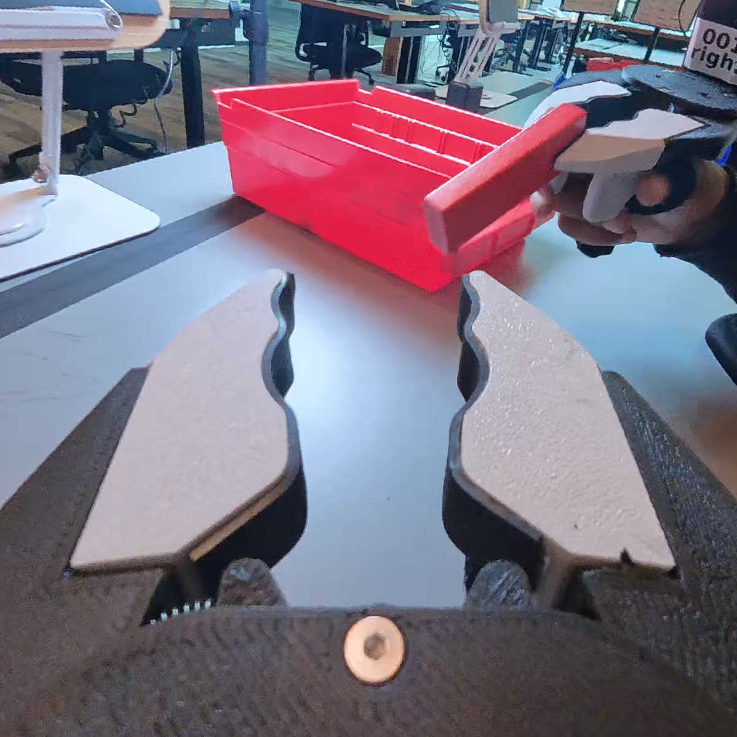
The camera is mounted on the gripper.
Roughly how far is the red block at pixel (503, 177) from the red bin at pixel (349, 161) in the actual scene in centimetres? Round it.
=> about 20 centimeters
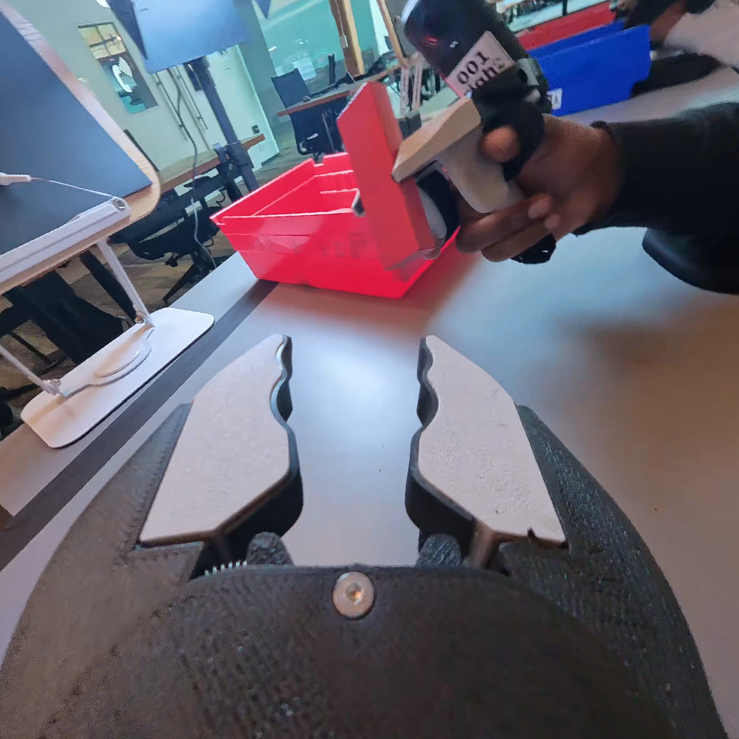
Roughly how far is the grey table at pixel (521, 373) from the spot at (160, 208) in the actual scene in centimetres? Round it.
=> about 212 centimeters
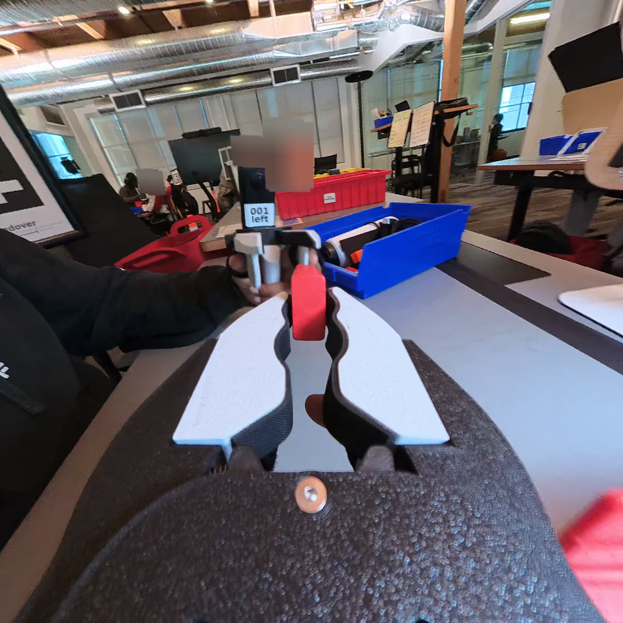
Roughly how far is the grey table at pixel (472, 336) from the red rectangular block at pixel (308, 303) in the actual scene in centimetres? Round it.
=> about 30 centimeters
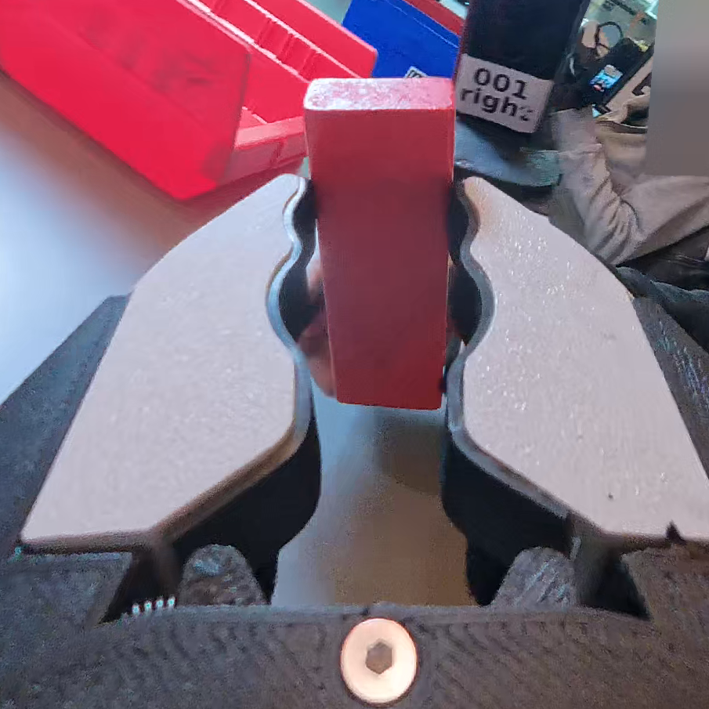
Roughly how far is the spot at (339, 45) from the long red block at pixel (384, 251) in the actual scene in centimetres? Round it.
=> about 40 centimeters
